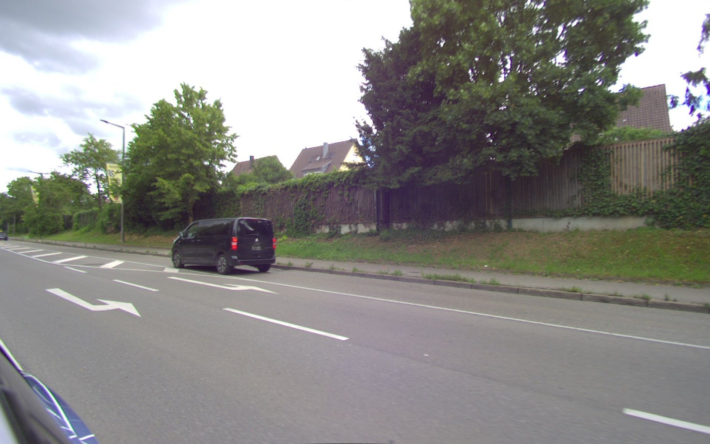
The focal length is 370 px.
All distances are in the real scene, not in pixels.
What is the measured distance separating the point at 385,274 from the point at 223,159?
19.8m

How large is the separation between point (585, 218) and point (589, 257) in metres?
2.60

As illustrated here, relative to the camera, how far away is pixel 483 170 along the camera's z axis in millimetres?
12876

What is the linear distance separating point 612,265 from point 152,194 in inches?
1203

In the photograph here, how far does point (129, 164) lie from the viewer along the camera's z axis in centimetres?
3188

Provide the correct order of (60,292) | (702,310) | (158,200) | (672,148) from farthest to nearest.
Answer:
1. (158,200)
2. (672,148)
3. (60,292)
4. (702,310)

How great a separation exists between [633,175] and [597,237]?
7.95 feet

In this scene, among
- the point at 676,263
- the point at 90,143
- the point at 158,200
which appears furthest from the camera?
the point at 90,143

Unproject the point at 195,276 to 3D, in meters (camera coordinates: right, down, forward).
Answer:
(-4.97, 1.76, 11.94)

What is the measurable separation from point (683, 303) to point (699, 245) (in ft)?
15.7

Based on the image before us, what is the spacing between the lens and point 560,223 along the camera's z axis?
13890 mm

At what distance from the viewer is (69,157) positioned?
4479cm

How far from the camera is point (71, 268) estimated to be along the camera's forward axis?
14613mm

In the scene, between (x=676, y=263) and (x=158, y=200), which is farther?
(x=158, y=200)

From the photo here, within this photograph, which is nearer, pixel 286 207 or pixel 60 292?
pixel 60 292

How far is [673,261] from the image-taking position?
10022 mm

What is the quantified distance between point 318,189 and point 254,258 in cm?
1001

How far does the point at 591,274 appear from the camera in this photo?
10.2 m

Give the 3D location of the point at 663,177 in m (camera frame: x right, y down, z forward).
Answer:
(10.18, -1.36, 11.95)

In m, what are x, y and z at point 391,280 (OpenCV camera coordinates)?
(1.28, 1.79, 11.36)

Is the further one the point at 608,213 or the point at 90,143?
the point at 90,143

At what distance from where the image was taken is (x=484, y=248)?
13.9 meters

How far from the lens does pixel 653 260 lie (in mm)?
10356
